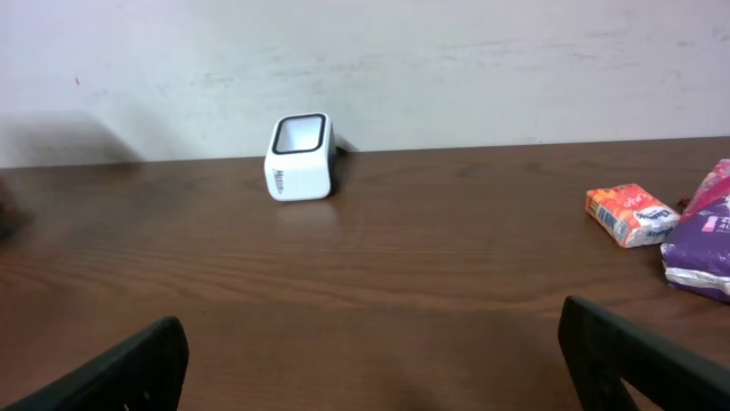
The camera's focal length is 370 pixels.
Question: Say whether the arm needs to shift left or right to align with the packet at pixel 632,215.
Answer: right

Question: How far ahead of the fingertips is the packet at pixel 632,215, measured along the gripper's pointing direction (m)?
Answer: 0.247 m

